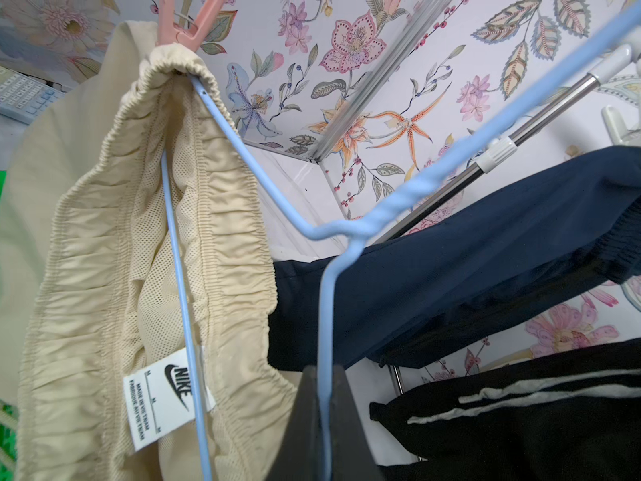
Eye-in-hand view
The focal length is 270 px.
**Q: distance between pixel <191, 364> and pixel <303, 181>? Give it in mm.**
Roughly 643 millimeters in a straight line.

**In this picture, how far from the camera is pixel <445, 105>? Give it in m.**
Roughly 0.632 meters.

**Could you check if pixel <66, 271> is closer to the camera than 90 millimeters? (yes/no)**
No

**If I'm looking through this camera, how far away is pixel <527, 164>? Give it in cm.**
The depth is 52.7 centimeters.

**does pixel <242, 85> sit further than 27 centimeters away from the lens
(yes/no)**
Yes

